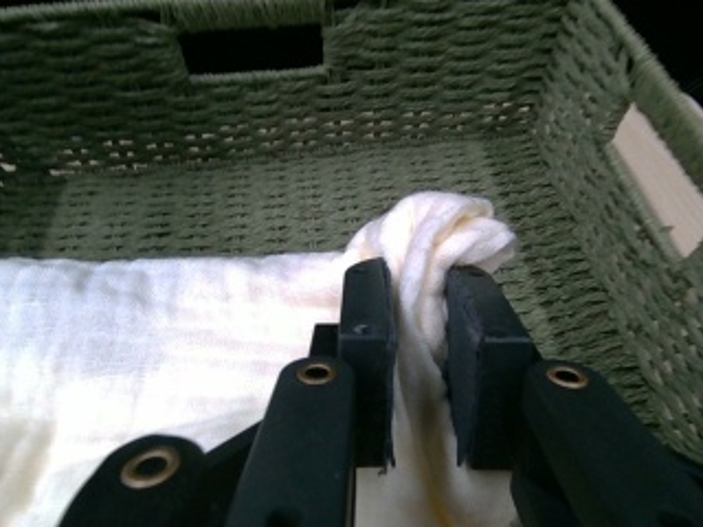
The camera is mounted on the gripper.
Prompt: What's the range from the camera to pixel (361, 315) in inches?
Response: 3.0

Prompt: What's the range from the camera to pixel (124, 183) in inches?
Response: 13.3

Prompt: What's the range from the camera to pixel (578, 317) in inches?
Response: 10.4

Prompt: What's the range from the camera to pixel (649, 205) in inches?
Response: 9.2

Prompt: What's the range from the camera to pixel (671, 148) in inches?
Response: 8.0

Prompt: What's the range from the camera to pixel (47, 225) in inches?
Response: 12.4

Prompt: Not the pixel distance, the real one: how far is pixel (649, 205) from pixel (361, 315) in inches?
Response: 8.7

